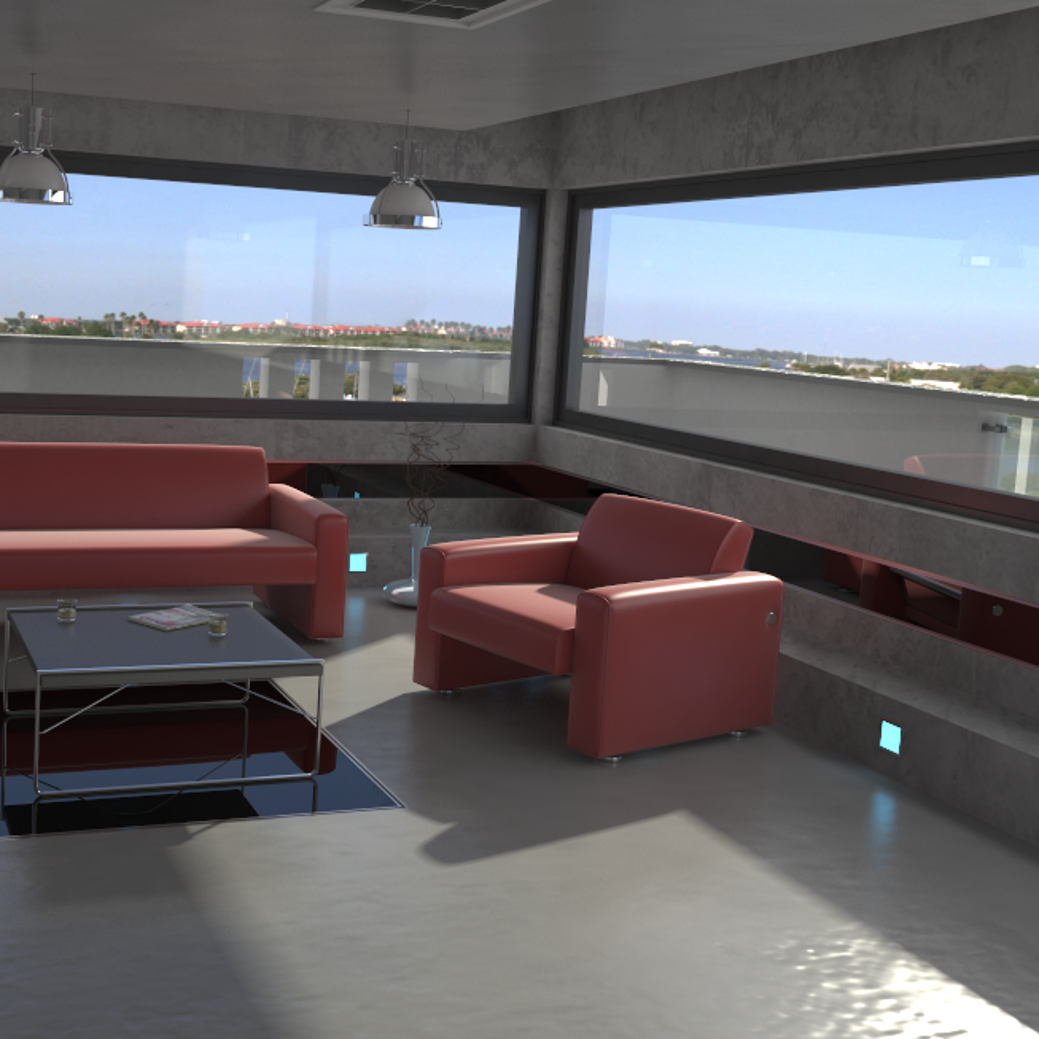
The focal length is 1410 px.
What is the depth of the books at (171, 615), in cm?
560.9
